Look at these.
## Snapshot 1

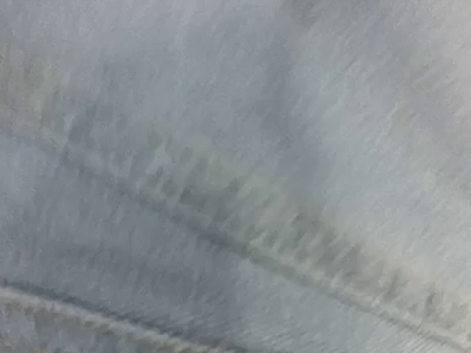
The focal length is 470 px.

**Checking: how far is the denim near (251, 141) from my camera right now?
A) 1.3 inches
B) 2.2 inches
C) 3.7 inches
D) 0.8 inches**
C

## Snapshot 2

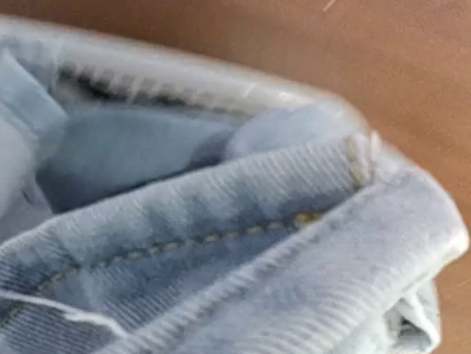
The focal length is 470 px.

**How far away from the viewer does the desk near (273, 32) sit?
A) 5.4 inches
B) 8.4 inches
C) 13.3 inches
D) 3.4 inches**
C

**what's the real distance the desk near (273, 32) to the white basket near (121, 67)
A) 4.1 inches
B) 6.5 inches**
B

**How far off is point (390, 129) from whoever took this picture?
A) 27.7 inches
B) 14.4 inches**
B

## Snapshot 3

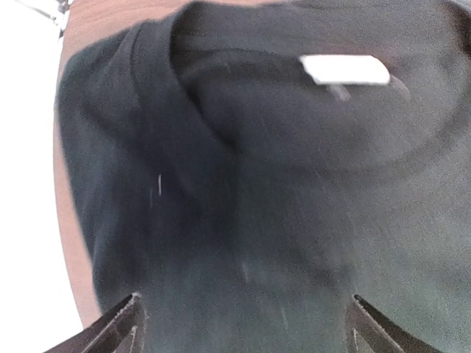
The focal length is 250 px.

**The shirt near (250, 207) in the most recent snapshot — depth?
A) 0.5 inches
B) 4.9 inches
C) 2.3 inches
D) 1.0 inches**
B

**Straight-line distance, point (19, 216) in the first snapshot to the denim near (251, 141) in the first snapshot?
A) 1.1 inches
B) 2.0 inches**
B

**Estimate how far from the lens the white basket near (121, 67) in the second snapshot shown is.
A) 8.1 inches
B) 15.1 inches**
A

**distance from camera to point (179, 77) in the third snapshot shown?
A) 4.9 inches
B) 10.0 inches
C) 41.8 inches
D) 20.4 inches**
A

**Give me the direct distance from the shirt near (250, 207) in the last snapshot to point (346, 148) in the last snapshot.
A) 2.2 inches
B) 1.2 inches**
A

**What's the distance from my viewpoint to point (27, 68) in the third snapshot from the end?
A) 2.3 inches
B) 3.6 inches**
B

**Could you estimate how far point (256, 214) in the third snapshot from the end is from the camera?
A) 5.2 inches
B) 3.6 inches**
B

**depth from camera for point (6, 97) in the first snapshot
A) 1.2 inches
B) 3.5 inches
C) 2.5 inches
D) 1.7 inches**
B

